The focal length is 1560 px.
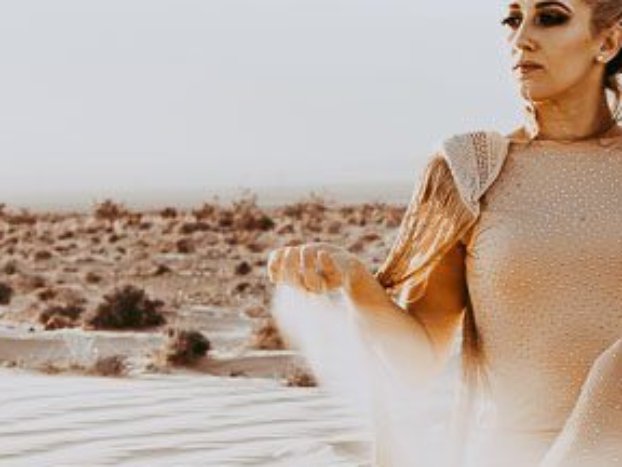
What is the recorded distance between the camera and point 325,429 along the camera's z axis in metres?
7.65

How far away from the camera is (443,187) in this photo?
415cm

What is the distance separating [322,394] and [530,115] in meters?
4.99

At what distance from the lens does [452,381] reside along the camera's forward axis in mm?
10309

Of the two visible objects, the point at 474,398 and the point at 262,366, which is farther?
the point at 262,366

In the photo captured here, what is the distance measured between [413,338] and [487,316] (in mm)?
222

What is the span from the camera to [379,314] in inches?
160

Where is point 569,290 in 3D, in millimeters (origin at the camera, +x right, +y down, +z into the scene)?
(656, 146, 3923)

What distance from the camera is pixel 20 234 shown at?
2924cm

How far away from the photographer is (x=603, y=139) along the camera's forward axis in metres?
4.21

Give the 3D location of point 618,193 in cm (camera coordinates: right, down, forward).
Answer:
(81, -10, 404)

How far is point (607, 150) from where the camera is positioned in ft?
13.6

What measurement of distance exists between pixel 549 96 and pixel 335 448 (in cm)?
326

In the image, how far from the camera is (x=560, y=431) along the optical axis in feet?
12.7

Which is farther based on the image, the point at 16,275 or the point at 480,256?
the point at 16,275

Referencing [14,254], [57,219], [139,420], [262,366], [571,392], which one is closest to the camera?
[571,392]

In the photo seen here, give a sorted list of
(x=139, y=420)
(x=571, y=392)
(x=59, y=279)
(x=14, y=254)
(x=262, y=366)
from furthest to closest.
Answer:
(x=14, y=254), (x=59, y=279), (x=262, y=366), (x=139, y=420), (x=571, y=392)

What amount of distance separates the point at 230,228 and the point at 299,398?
67.4 feet

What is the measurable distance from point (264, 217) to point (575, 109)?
25518mm

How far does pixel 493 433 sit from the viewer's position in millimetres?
3974

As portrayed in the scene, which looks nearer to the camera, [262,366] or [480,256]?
[480,256]

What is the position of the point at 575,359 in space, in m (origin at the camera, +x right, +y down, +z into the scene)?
(0.67, 0.32, 3.89)

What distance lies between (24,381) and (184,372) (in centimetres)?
253
